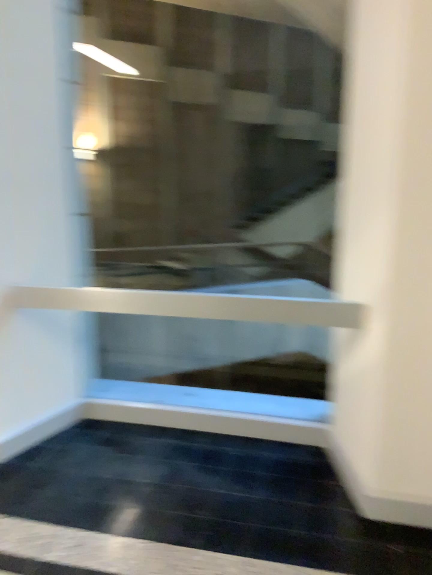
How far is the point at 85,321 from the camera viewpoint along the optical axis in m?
3.46

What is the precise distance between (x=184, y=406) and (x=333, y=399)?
0.92 metres

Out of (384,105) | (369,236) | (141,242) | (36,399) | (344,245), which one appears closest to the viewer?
(384,105)

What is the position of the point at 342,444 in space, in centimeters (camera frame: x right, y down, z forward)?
(63, 80, 240)

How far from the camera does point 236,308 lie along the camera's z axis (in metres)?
2.36

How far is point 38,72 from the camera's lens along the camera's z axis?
2.62 meters

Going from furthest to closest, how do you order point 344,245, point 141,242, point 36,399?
point 141,242
point 36,399
point 344,245

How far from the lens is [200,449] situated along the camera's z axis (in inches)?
108

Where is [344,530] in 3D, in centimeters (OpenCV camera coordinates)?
(56, 108, 211)

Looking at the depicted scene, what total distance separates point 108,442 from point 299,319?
54.3 inches

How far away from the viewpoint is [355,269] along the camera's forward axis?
7.50 ft

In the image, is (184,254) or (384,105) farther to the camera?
(184,254)

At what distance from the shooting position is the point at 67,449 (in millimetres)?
2740

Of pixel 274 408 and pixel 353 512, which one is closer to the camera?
pixel 353 512

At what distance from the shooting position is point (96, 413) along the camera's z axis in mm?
3113

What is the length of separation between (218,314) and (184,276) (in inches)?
95.6

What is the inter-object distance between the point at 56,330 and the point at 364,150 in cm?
203

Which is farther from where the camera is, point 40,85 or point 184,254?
point 184,254

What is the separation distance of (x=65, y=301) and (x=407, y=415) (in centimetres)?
178

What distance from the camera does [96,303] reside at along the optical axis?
2.53 meters

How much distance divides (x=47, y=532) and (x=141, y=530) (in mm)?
411

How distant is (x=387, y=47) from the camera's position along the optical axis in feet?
6.25

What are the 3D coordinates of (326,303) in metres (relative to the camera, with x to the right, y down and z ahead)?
(0.52, 0.08, 2.31)
